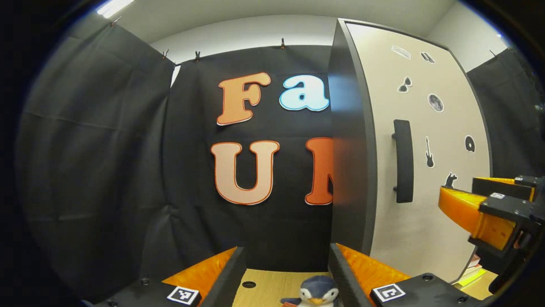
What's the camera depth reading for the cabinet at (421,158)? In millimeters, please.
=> roughly 223 millimetres
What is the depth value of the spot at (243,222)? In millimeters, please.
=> roughly 698 millimetres
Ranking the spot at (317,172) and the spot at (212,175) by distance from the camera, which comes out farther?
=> the spot at (212,175)
